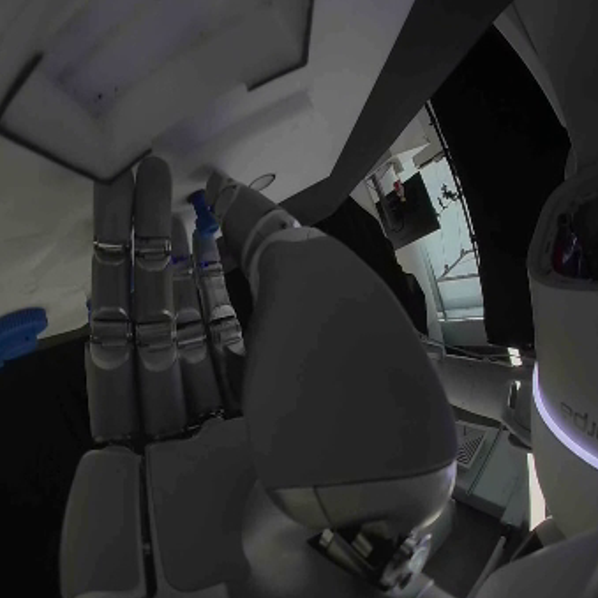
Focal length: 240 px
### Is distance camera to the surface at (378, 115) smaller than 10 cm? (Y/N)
N

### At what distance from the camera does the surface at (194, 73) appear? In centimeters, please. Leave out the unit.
4.1

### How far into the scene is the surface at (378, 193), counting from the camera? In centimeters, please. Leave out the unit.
146.6

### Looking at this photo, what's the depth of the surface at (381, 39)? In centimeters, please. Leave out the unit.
7.9

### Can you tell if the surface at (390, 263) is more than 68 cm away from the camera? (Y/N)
Y

